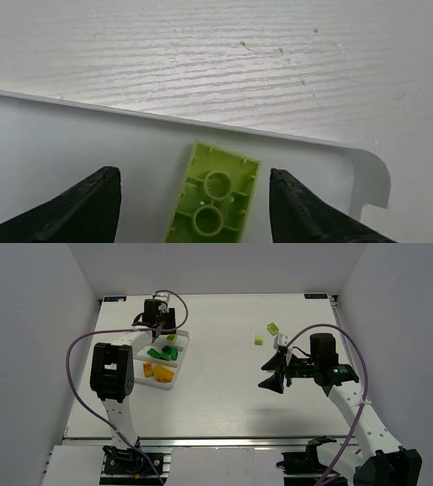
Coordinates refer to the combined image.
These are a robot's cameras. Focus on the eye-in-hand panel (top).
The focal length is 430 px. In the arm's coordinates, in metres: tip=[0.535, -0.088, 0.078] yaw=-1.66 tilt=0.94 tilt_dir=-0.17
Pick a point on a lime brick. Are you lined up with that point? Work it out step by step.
Lime brick: pixel (211, 219)
Where the gripper would land, going straight down: (187, 173)
Offset right in the image ≈ 0.011 m
Offset up in the image ≈ -0.020 m
Image right, in the arm's axes = (cos(yaw), sin(yaw)) = (cos(-1.66), sin(-1.66)) = (-0.089, -0.996)
Image up, in the arm's axes = (-sin(yaw), cos(yaw)) = (0.996, -0.089)
Move = offset right × image right + offset up × image up = 0.011 × (-0.089, -0.996) + (-0.020) × (0.996, -0.089) = (-0.021, -0.009) m
Target = tip + move = (0.535, -0.088) + (-0.021, -0.009) = (0.514, -0.097) m
Length of the move = √((-0.021)² + (-0.009)²) = 0.023 m
Lined up (within 0.02 m)? 0.023 ≥ 0.02, so no
